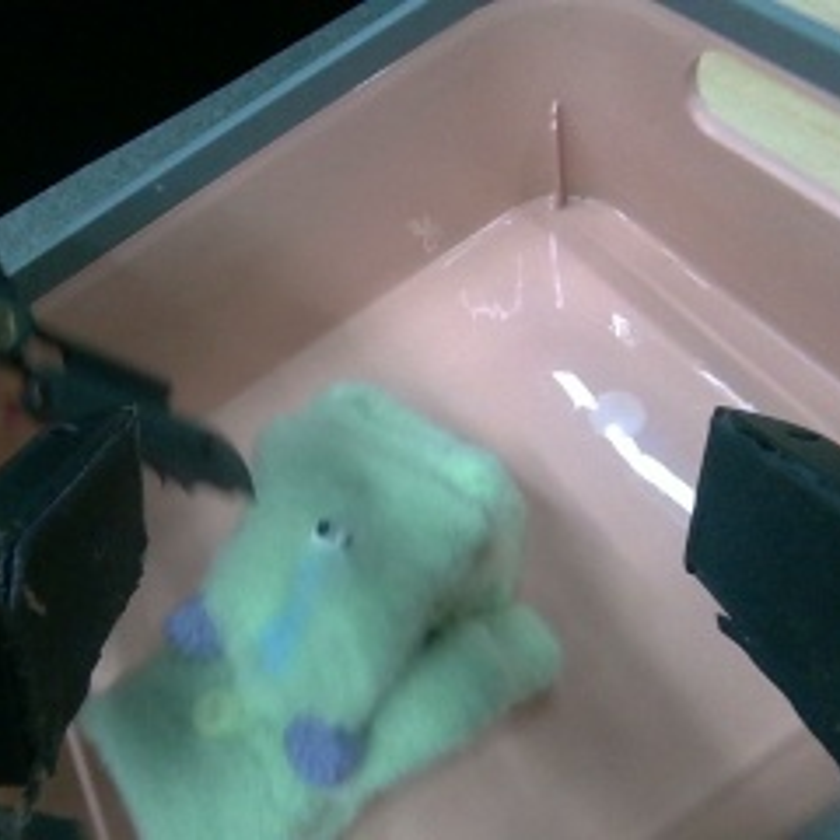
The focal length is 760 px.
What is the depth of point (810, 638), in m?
0.08
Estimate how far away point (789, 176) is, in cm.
18.4
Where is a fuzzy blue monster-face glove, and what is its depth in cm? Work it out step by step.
Position in the image: (355, 645)
Endpoints: (110, 766), (511, 484)
Size in the image = √((511 - 110)² + (766 - 484)²) = 490 px
Physical size ≈ 11.1 cm
Distance = focal length × physical size / size in the image = 760 × 11.1 / 490 = 17.2 cm
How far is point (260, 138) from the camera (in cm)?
20.4
